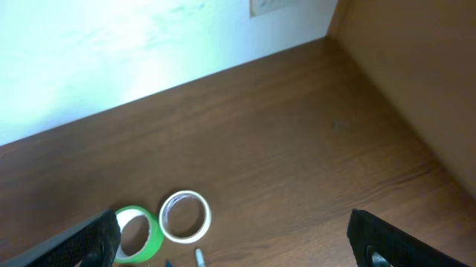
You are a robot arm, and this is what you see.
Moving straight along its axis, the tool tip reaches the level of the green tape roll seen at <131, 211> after 25.6 cm.
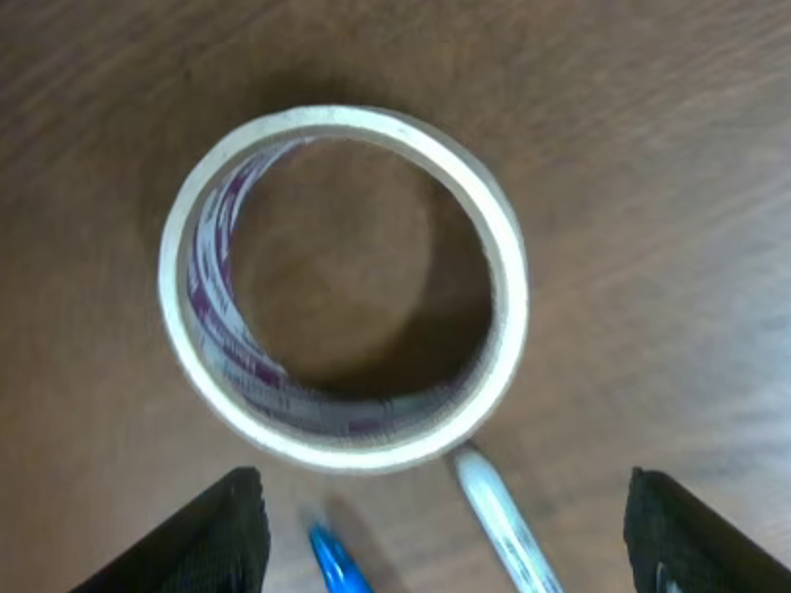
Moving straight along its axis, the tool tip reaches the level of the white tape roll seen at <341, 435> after 6.3 cm.
